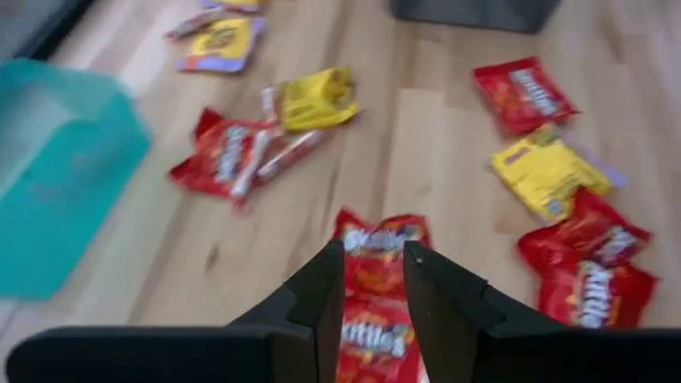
<question>From which side should air be blown at the red packet located at (x=524, y=95) to move it toward the photo's middle, right or left?</question>
<answer>right</answer>
<question>If you covered the right half of this photo with your hand, would most of the red packet located at (x=524, y=95) still be visible?</question>
<answer>no</answer>
